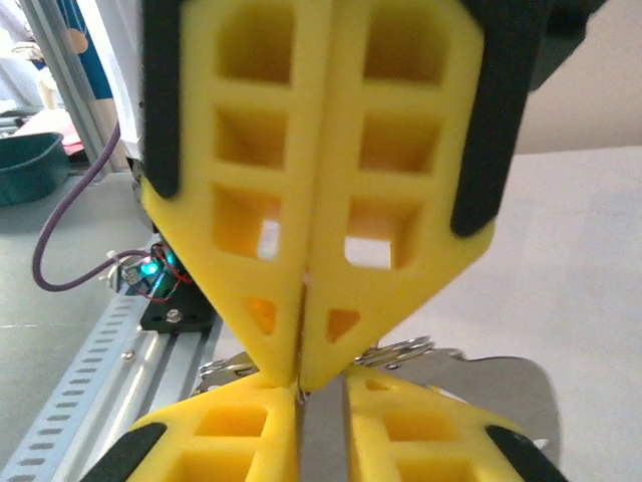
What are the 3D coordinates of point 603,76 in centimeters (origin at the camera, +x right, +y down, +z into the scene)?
(45.0, -26.0, 61.8)

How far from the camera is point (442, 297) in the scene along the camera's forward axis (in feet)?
1.228

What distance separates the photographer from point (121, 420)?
0.295 meters

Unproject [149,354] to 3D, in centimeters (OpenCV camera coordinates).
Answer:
(-14.9, 10.1, 34.7)

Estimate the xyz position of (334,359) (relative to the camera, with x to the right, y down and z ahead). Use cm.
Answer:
(0.2, 1.9, 6.3)

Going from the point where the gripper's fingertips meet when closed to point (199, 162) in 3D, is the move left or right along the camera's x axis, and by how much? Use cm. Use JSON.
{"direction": "left", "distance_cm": 1.8}

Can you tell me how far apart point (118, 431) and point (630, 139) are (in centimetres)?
84.5

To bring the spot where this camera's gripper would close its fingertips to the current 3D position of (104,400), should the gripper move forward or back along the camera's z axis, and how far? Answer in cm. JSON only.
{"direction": "forward", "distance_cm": 21.8}

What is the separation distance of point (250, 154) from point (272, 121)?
0.013m

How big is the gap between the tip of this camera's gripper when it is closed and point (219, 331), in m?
0.288

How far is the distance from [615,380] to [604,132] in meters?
0.545

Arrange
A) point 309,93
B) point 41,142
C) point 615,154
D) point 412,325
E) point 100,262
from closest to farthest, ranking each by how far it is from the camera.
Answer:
1. point 309,93
2. point 412,325
3. point 100,262
4. point 615,154
5. point 41,142

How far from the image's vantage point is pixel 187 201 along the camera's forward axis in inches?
2.29

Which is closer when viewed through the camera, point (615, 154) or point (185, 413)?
point (185, 413)

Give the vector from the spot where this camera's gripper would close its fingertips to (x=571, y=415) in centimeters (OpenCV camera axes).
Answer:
(17.2, 8.6, 17.5)

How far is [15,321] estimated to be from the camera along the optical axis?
1.313 feet

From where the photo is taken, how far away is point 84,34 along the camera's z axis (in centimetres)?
60.7

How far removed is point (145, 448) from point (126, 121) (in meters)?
0.325

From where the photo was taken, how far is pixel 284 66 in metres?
0.061

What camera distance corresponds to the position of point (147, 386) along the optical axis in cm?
31.9

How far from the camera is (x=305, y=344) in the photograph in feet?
0.202

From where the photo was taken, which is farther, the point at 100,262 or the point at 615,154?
the point at 615,154

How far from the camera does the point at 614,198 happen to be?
0.494 meters

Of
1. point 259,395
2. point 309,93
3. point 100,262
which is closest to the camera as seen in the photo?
point 309,93

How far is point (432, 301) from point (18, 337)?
40.2cm

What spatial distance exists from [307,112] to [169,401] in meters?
0.314

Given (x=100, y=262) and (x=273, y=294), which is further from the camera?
(x=100, y=262)
